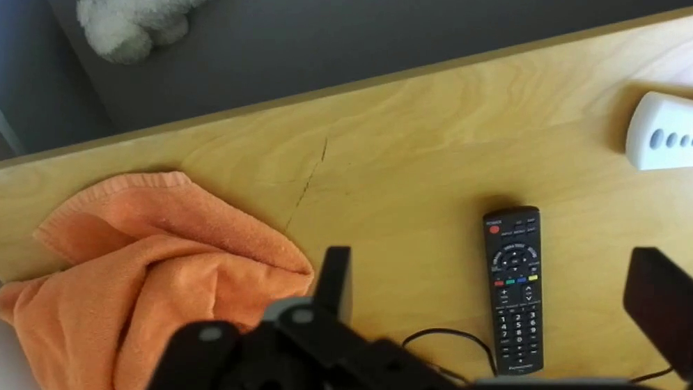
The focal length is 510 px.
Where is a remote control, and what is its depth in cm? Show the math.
Pixel: (512, 226)
Endpoints: (490, 293), (540, 289)
Size in the image = sqrt((540 - 490)^2 + (293 - 289)^2) = 50 px
Physical size ≈ 4.7 cm
Distance from the camera = focal length * physical size / size in the image = 510 * 4.7 / 50 = 47.9 cm
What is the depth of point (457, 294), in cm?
52.0
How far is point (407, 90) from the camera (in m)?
0.40
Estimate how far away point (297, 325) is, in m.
0.11
